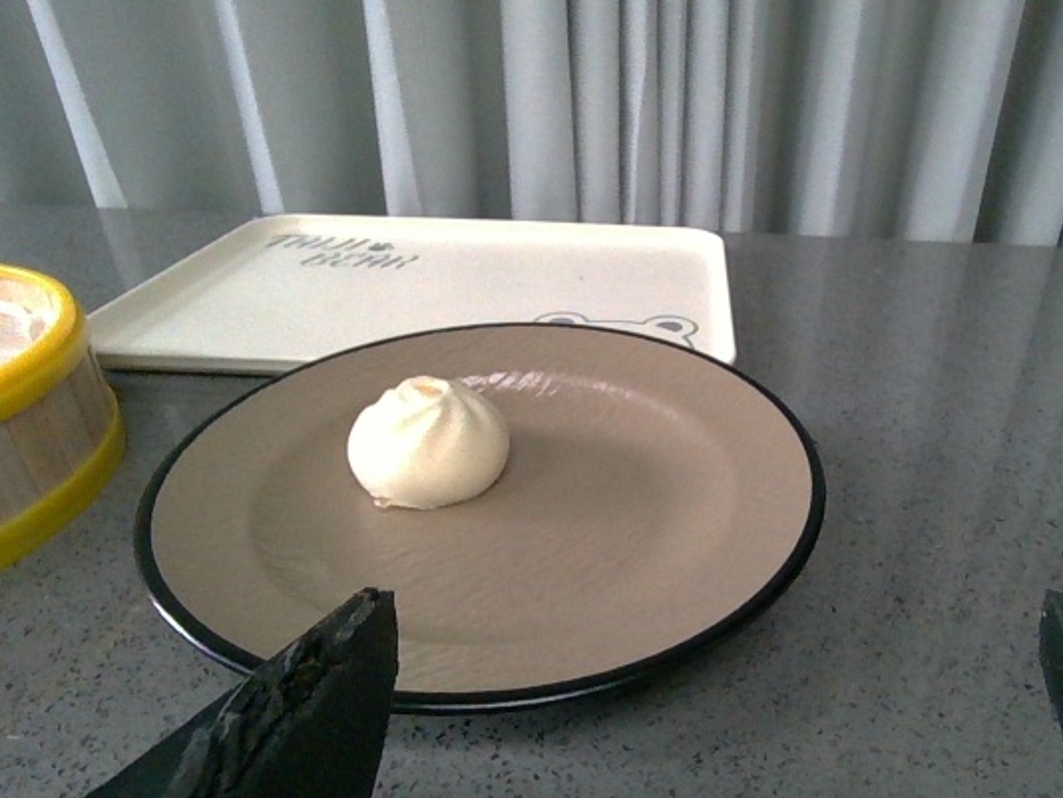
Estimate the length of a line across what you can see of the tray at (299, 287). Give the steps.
Real span ≈ 39.6 cm
Opposite edges: (115, 298), (728, 282)
Span in the image = √((728 - 115)² + (298 - 282)²) = 613 px
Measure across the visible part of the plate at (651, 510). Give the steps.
Real span ≈ 21.1 cm
Opposite edges: (138, 558), (822, 478)
Span in the image = √((822 - 138)² + (558 - 478)²) = 689 px
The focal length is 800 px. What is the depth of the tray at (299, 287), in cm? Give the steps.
Distance from the camera = focal length · real span / span in the image = 800 · 39.6 / 613 = 51.7 cm
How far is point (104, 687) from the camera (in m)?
0.247
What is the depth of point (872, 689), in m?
0.251
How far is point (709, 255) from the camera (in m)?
0.600
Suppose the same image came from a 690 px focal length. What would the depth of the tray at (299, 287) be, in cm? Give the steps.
Distance from the camera = focal length · real span / span in the image = 690 · 39.6 / 613 = 44.6 cm
